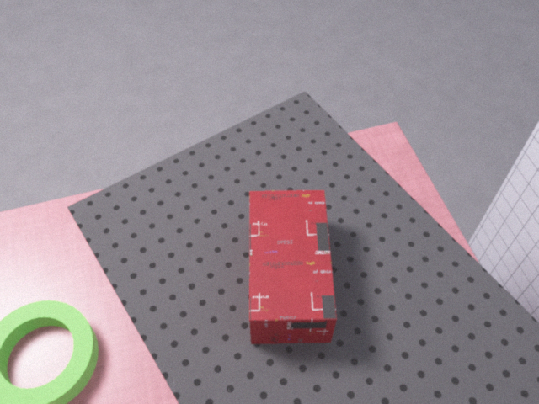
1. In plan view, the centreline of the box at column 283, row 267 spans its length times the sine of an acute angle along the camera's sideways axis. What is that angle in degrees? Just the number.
1
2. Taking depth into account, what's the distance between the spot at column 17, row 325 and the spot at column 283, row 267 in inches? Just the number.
11.5
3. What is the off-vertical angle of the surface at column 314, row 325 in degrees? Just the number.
0
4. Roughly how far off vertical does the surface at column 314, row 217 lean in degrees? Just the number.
90
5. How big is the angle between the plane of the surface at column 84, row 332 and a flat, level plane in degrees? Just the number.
0
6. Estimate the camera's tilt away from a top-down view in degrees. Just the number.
35
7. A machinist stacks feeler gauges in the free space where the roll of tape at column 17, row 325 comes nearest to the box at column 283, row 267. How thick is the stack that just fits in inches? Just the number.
6.5
